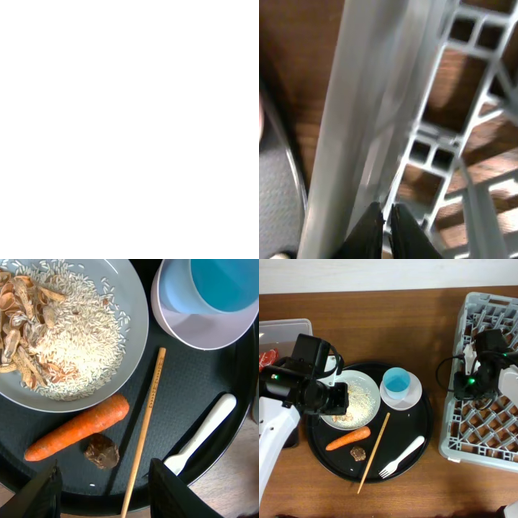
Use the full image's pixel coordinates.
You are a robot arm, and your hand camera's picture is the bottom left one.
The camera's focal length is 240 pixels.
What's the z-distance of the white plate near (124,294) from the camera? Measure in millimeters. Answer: 257 mm
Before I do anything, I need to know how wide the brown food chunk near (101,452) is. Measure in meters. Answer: 0.043 m
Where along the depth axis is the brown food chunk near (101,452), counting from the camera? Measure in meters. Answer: 0.271 m
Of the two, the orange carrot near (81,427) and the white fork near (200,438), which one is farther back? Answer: the white fork
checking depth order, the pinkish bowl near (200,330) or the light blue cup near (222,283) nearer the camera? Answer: the light blue cup
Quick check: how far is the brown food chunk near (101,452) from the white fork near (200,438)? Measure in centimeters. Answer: 13.6 cm
